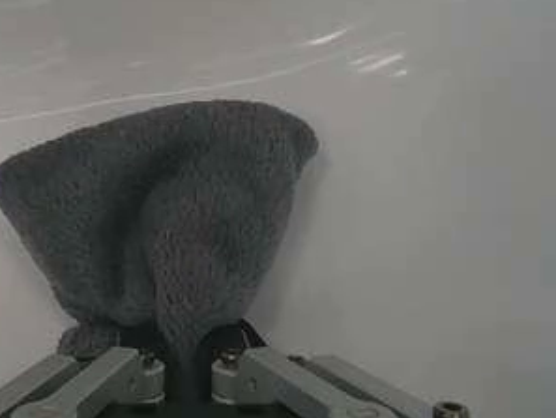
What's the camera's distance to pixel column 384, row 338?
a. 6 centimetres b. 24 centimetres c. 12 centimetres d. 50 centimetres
b.
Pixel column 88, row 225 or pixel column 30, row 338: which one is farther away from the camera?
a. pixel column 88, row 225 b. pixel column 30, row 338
b.
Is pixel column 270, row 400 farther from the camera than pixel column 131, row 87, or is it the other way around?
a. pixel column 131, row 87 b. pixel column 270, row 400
a.
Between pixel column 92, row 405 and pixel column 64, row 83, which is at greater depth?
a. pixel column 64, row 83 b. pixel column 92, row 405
a.
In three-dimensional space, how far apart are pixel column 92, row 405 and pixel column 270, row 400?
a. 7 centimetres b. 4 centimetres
b.
